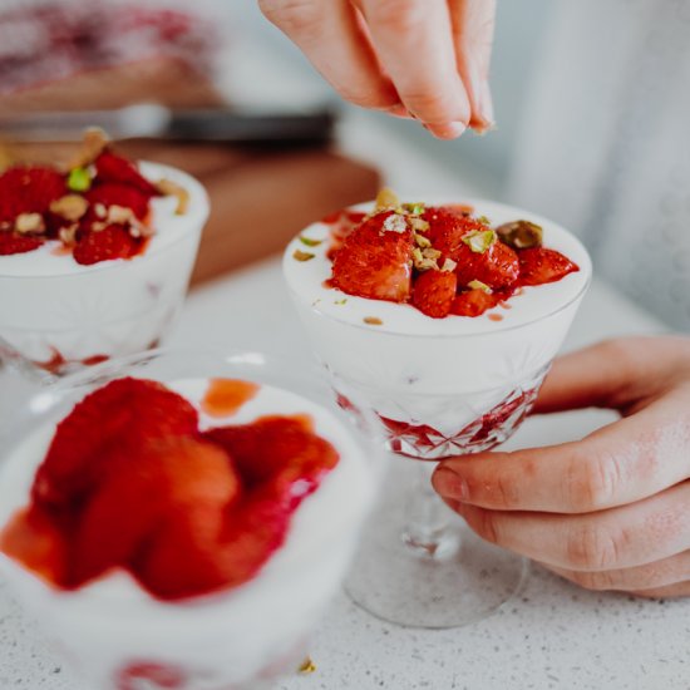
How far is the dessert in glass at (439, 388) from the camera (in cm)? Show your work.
Edges: (437, 203), (437, 629)
Actual span ≈ 12.6 cm
Span in the image = 629 − 203 = 426 px
Focal length ≈ 1180 px
Depth = focal length × actual span / span in the image = 1180 × 12.6 / 426 = 34.9 cm
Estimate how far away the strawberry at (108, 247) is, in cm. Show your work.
Edges: (73, 250), (143, 238)
Actual span ≈ 2.3 cm
Span in the image = √((143 − 73)² + (250 − 238)²) = 71 px
Depth = focal length × actual span / span in the image = 1180 × 2.3 / 71 = 38.2 cm
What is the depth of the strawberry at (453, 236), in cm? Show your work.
Edges: (428, 230), (490, 230)
Actual span ≈ 1.9 cm
Span in the image = 490 − 428 = 62 px
Depth = focal length × actual span / span in the image = 1180 × 1.9 / 62 = 36.2 cm
